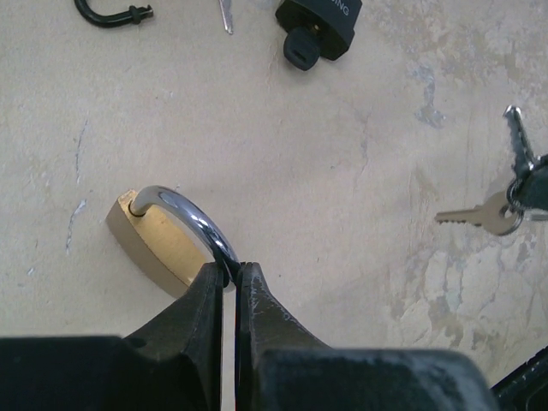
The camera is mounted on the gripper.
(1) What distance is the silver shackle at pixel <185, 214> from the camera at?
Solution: 129 mm
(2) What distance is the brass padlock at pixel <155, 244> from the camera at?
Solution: 185 mm
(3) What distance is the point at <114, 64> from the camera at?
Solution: 213 mm
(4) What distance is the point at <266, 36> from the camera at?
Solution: 262 mm
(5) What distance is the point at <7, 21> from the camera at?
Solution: 190 mm
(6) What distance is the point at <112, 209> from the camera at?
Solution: 197 mm
